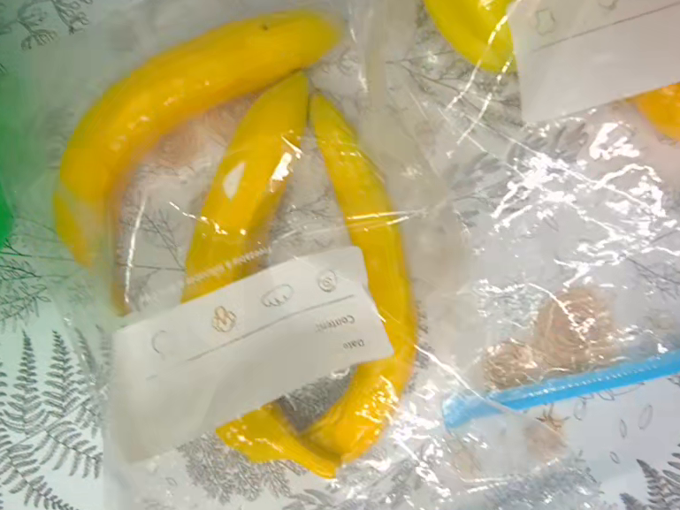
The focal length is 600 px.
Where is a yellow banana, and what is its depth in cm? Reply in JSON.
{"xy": [237, 59], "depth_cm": 30.5}
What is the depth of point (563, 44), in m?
0.268
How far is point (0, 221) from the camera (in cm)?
31.2
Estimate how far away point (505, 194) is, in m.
0.327
